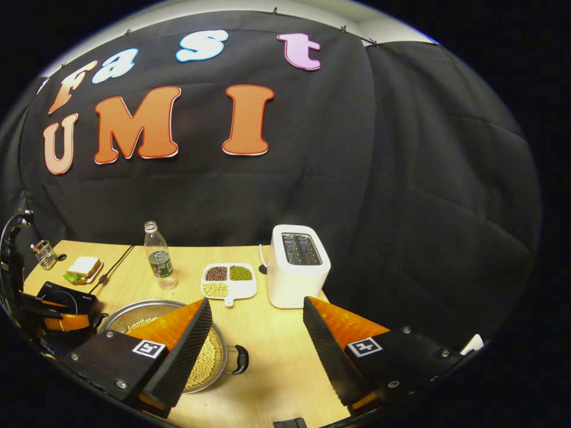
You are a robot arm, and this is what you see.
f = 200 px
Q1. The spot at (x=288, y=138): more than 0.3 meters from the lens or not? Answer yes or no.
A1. yes

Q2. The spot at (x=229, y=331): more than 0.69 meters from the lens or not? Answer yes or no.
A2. no

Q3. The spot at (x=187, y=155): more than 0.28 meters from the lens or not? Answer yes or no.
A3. yes

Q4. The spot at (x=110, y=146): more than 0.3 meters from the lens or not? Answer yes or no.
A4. yes

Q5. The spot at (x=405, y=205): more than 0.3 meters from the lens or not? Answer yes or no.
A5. yes

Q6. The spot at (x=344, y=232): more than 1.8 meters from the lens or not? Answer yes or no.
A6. no

